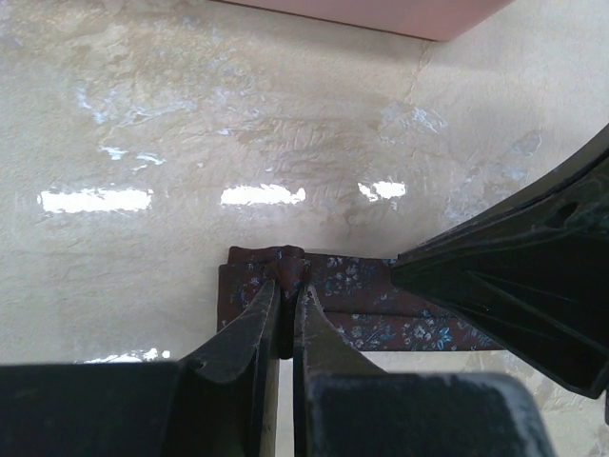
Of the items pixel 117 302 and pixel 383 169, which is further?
pixel 383 169

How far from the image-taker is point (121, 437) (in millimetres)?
29

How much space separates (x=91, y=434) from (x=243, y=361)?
0.048 meters

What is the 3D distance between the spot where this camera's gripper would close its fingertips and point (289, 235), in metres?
0.059

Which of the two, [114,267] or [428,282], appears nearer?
[428,282]

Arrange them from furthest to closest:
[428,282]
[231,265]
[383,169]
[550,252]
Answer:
[383,169] → [231,265] → [428,282] → [550,252]

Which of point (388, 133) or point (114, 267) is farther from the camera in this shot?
point (388, 133)

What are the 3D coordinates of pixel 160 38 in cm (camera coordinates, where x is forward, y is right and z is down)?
(18.5, -7.6, -9.7)

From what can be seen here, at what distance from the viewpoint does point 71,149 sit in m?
0.174

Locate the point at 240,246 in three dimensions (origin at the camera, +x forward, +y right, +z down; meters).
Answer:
(0.195, -0.037, 0.008)

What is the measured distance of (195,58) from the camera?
190mm

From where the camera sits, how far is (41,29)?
0.562 feet

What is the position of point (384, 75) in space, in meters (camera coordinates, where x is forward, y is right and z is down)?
(0.219, 0.044, -0.092)

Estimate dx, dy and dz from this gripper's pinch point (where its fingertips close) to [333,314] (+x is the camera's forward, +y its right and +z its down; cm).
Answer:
(5.0, 2.0, 2.0)

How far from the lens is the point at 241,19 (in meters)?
0.196

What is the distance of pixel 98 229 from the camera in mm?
177

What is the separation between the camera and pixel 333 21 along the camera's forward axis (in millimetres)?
210

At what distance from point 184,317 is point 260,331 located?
4.25 inches

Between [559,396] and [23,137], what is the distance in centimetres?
35.1

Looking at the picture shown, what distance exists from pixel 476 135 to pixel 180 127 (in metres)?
0.179

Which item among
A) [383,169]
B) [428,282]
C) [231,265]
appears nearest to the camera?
[428,282]

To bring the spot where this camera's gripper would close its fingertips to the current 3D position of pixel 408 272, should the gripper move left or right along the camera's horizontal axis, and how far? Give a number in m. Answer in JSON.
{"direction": "right", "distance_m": 0.049}

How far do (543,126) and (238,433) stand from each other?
279 millimetres

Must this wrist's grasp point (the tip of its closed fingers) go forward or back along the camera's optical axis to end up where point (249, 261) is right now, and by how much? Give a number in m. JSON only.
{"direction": "forward", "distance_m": 0.019}

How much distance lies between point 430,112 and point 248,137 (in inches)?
4.45

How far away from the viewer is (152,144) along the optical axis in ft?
0.604

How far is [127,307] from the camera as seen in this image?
180 millimetres
